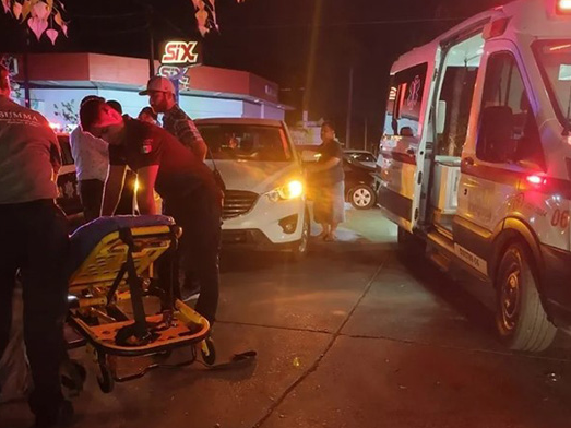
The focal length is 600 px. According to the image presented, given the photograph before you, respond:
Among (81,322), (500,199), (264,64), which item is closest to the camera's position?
(81,322)

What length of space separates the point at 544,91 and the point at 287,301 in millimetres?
2907

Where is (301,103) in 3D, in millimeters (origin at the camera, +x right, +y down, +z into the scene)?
(1261, -8463, 46128)

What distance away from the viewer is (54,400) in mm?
3253

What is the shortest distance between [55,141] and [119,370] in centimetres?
161

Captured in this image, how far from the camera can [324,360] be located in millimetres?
4268

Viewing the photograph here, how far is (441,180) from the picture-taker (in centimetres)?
653

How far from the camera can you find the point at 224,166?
23.6 ft

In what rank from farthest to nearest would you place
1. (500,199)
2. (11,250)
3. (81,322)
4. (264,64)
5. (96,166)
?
(264,64) → (96,166) → (500,199) → (81,322) → (11,250)

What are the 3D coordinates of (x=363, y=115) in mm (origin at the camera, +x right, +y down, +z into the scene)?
(6095, -7760, 47256)

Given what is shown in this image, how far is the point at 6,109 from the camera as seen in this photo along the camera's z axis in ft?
10.3

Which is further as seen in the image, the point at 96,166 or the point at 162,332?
the point at 96,166

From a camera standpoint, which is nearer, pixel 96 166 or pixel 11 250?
pixel 11 250

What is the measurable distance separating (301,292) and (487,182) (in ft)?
7.09

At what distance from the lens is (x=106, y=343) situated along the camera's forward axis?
350 centimetres

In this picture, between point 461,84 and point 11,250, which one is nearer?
point 11,250

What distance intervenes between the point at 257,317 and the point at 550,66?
3.08m

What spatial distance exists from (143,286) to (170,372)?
61 centimetres

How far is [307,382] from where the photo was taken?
3.91m

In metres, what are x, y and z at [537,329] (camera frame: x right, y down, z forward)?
(1.78, 0.81, 4.22)

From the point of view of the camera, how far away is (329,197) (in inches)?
345

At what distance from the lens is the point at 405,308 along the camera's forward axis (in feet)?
18.1

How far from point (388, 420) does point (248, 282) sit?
3259 mm
